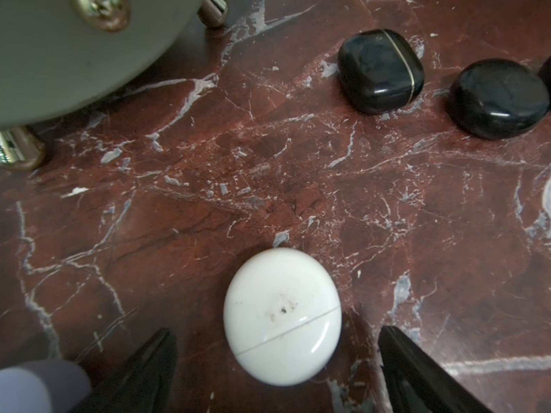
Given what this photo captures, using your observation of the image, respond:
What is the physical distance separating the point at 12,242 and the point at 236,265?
0.123m

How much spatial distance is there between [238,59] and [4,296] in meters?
0.187

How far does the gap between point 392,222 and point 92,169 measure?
177mm

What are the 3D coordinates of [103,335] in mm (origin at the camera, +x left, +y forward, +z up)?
(81, 109, -57)

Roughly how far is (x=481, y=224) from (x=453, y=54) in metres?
0.123

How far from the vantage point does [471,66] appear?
0.139 m

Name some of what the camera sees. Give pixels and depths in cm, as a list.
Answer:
- white case (281, 317): 9.1 cm

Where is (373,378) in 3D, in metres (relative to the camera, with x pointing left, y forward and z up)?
(-0.043, 0.101, -0.070)

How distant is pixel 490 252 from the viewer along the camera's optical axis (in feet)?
0.388

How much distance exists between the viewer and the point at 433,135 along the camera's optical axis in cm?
14.3

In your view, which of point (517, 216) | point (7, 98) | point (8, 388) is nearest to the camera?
point (8, 388)

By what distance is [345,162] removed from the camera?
0.453ft

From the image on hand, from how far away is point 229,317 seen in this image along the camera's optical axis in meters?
0.094

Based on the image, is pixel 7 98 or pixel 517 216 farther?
pixel 517 216

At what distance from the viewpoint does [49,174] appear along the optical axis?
0.459 feet

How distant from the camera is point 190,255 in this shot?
0.121 metres

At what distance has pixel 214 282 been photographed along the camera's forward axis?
0.382 ft

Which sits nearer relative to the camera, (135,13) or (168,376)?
(168,376)
